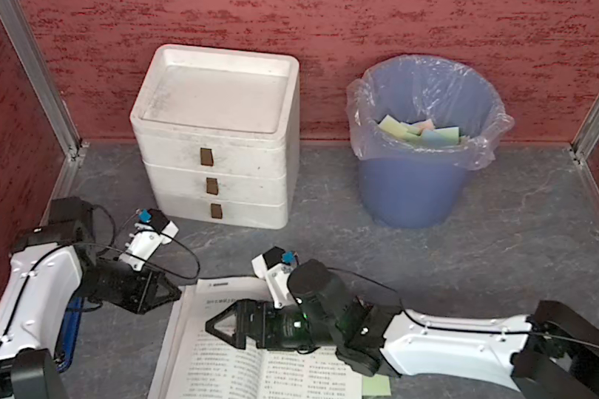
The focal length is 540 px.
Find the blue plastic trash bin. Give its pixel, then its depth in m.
(419, 149), 0.846 m
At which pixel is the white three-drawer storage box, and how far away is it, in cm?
(219, 142), 90.7 cm
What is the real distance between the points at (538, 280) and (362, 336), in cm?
51.5
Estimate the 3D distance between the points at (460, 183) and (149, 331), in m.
0.61
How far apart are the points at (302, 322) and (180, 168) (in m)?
0.40
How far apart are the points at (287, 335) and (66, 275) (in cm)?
29.6
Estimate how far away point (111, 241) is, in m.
0.76
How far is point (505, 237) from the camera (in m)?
1.07
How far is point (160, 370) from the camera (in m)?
0.90
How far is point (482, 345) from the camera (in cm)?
53.4
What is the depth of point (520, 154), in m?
1.23
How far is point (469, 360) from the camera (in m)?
0.55
